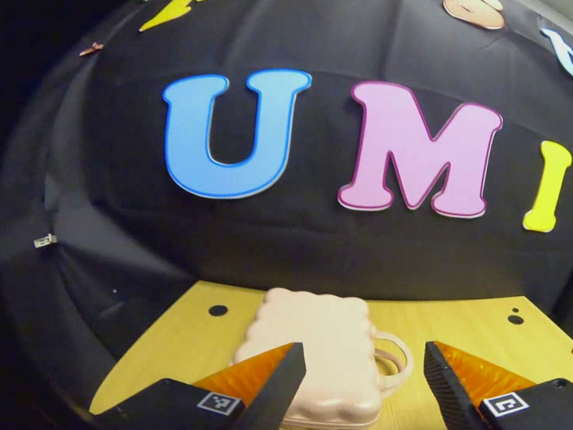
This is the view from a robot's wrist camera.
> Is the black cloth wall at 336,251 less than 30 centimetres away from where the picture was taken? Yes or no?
No.
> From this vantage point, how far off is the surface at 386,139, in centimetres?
45.6
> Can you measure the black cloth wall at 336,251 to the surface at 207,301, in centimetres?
40.1
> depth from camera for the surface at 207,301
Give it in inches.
26.2
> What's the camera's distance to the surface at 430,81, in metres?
0.402
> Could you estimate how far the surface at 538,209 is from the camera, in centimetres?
43.1
